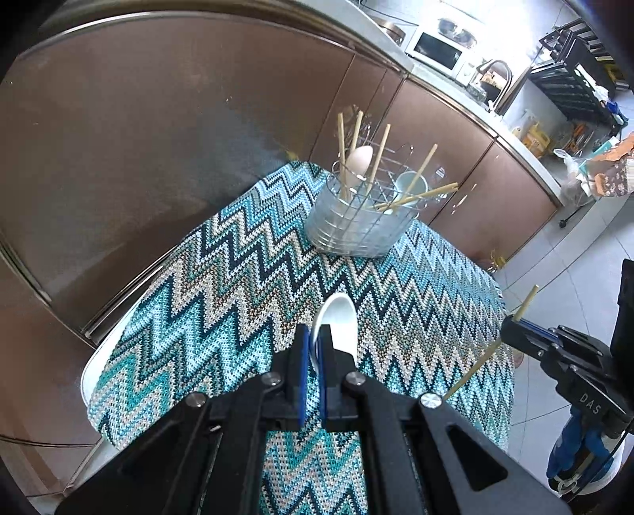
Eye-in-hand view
far object point 293,464 vs point 253,425: Point 293,464.
closest to lens, point 159,277 or point 409,281: Point 159,277.
point 146,239 z-depth: 24.1 centimeters.
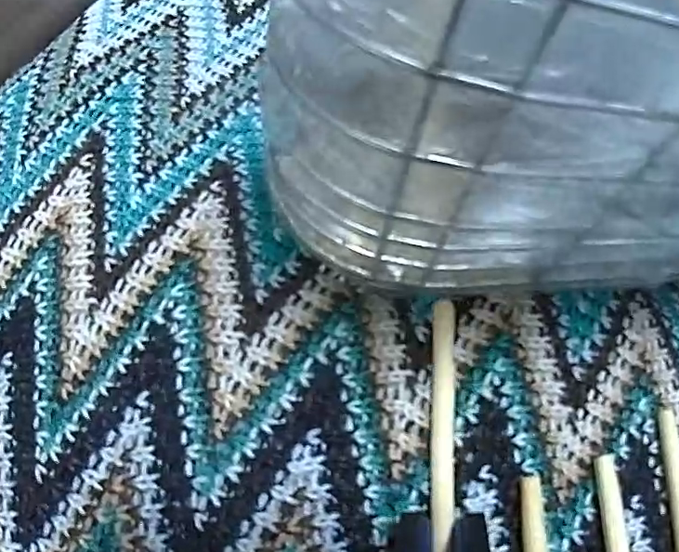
far object point 300,336 vs point 390,542: Point 300,336.
closest to lens, point 514,6 or point 99,480: Point 514,6.
point 532,304 z-depth: 14.6 centimeters.
